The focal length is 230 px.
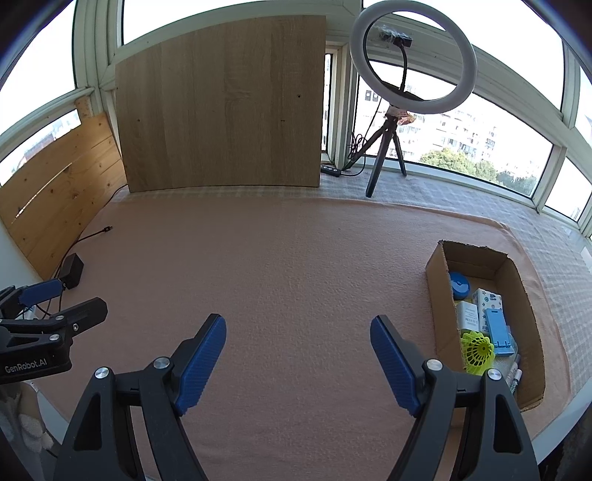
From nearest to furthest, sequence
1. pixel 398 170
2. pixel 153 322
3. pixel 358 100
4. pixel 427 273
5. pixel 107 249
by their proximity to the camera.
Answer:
pixel 153 322 → pixel 427 273 → pixel 107 249 → pixel 358 100 → pixel 398 170

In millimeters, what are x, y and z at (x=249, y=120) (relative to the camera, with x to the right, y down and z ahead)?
(-103, -291, 419)

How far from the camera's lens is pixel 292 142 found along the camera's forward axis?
445mm

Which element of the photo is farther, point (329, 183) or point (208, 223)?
point (329, 183)

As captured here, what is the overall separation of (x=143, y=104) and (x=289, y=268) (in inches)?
21.64

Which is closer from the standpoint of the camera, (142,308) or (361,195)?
(142,308)

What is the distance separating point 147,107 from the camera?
385 millimetres

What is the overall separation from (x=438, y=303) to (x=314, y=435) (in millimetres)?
233

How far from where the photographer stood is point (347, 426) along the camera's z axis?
193 millimetres

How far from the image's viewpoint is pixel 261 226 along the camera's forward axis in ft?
1.34

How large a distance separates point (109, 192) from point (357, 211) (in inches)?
28.01

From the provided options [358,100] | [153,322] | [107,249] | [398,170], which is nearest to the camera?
[153,322]

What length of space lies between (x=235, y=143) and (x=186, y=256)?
27.3 centimetres

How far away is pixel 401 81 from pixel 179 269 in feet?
1.83

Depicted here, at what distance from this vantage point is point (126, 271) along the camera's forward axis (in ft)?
1.10

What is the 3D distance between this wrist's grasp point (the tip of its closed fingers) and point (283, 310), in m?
0.17

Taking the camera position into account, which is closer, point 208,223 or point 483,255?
point 483,255

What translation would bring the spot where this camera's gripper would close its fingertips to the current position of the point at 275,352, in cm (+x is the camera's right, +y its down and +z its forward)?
(-2.7, 7.8, 12.7)

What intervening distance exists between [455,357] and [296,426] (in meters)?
0.19

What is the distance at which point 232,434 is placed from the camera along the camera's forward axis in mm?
184

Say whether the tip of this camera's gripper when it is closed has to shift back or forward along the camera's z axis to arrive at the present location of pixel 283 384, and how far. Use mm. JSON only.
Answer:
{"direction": "forward", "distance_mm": 100}

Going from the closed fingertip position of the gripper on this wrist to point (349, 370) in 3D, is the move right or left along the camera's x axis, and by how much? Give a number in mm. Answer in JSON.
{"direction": "right", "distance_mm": 60}

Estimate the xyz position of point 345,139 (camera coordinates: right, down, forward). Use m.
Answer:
(0.120, -0.293, 0.507)

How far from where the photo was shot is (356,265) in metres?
0.35

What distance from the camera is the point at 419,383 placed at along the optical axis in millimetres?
63

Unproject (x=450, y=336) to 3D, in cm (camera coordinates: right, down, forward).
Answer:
(18.3, 9.4, 21.5)

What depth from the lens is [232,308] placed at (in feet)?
0.97
